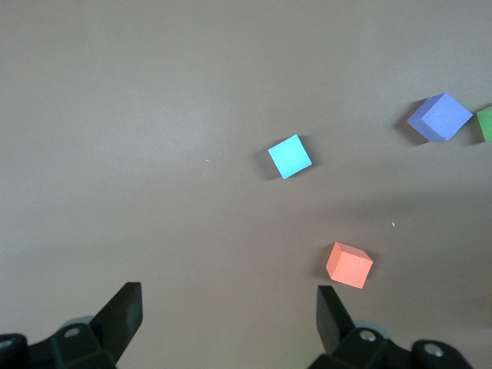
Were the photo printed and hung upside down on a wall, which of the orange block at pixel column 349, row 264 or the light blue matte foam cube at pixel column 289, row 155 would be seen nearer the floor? the light blue matte foam cube
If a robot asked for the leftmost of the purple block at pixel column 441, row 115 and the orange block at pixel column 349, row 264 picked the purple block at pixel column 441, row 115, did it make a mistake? yes
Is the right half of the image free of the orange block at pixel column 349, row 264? no
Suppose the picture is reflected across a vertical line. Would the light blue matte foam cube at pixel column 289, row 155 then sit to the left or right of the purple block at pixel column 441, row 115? right
